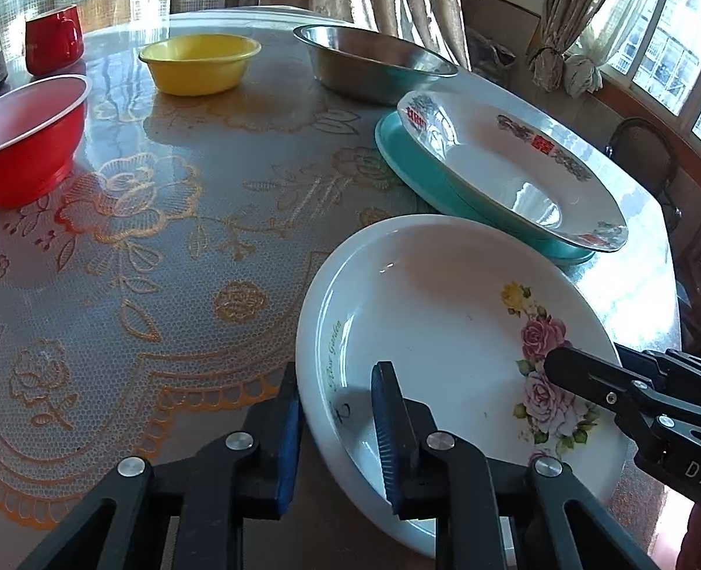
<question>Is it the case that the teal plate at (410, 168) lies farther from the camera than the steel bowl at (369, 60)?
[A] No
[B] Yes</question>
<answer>A</answer>
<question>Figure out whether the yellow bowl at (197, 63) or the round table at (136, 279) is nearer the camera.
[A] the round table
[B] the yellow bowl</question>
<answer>A</answer>
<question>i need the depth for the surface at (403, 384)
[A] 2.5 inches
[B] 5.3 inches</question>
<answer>B</answer>
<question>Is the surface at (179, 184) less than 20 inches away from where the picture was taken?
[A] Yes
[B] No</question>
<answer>A</answer>
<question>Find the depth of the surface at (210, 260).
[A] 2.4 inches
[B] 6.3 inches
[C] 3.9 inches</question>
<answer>B</answer>
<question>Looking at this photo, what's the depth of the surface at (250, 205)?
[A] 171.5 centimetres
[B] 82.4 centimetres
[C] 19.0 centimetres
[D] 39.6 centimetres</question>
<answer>C</answer>
